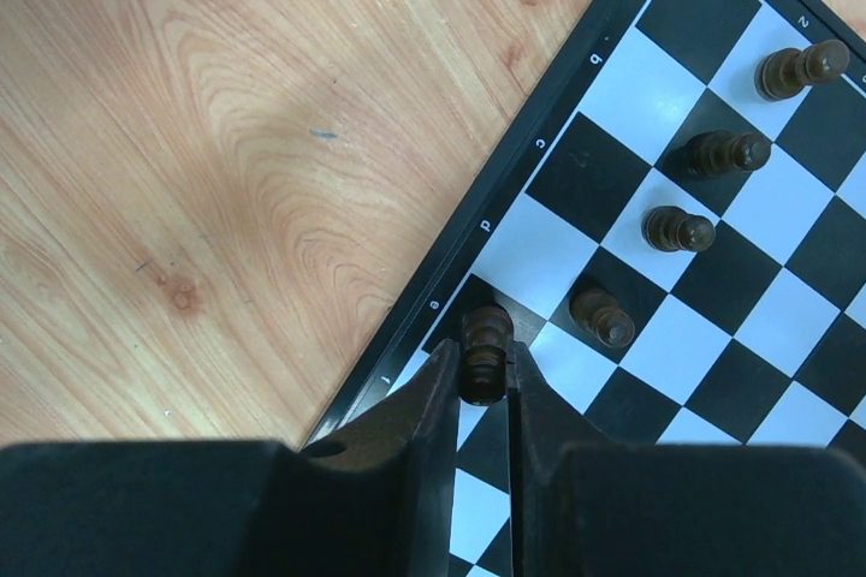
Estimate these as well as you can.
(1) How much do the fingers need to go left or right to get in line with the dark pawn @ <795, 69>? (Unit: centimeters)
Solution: right by 9.4
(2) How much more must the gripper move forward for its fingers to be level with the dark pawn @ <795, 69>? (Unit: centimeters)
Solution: 6.9
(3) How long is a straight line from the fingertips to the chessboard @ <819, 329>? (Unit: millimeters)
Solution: 133
